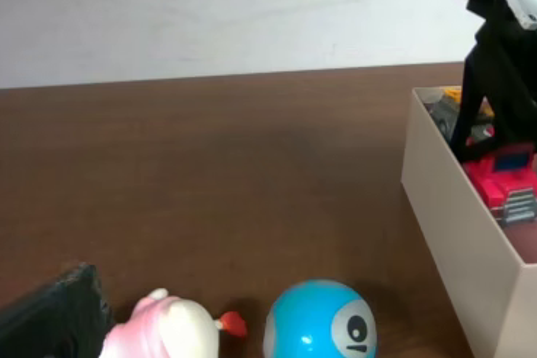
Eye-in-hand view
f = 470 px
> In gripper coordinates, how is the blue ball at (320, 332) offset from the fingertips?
Left by 0.007 m, then down by 0.118 m, then forward by 0.087 m.
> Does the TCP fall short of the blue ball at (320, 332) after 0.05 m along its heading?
Yes.
